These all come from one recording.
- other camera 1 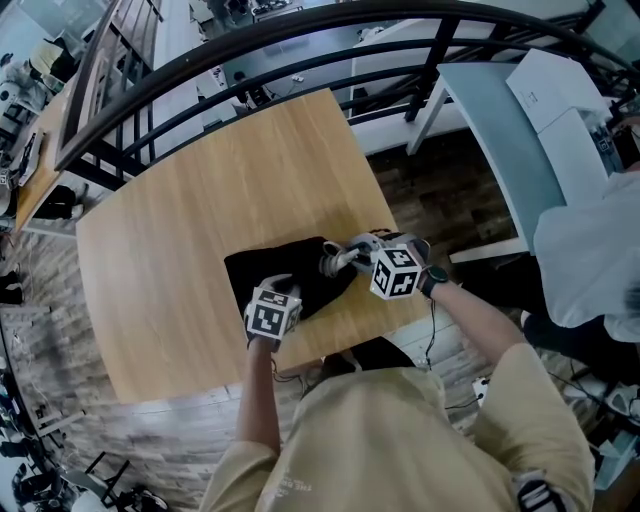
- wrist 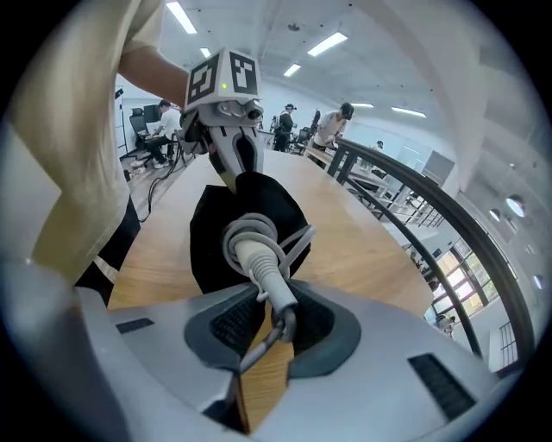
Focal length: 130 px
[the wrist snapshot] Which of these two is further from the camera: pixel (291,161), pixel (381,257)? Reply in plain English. As for pixel (291,161) and pixel (381,257), the farther away is pixel (291,161).
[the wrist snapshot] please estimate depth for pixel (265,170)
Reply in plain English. Pixel (265,170) sits 0.594 m from the camera.
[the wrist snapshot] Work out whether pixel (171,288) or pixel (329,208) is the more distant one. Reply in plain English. Of pixel (171,288) and pixel (329,208), the one sitting further away is pixel (329,208).
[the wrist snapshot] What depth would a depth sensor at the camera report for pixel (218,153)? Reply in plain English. Pixel (218,153) lies at roughly 0.146 m from the camera.
